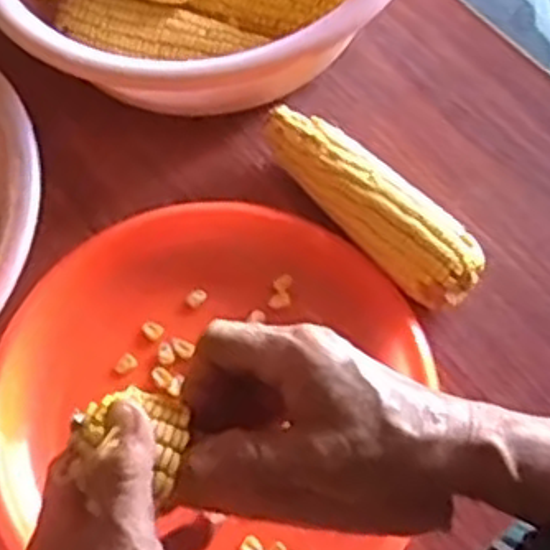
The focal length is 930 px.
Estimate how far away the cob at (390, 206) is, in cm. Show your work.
Opposite edges: (277, 106), (468, 292)
Physical span ≈ 15.7 cm
Span in the image = √((468 - 277)² + (292 - 106)²) = 267 px
Distance from the camera = focal length × physical span / span in the image = 930 × 15.7 / 267 = 54.7 cm
